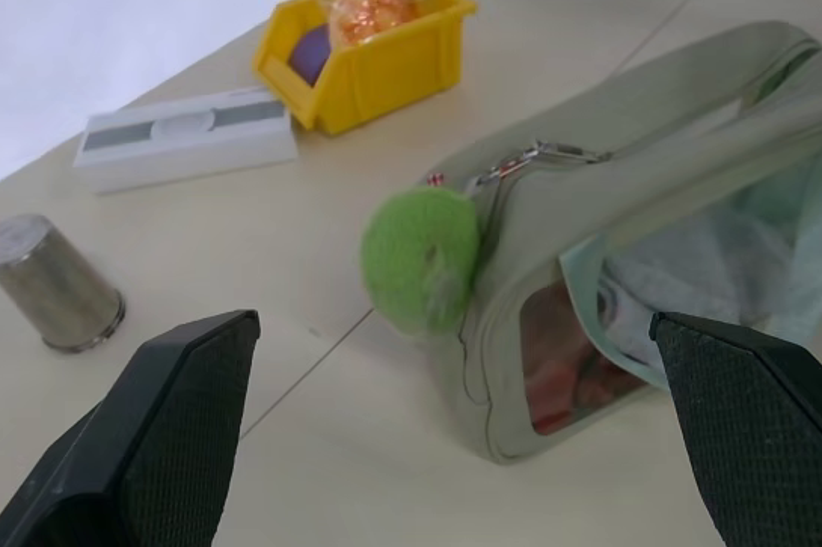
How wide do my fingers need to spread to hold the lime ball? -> ~1.8 inches
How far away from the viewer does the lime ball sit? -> ~8.6 inches
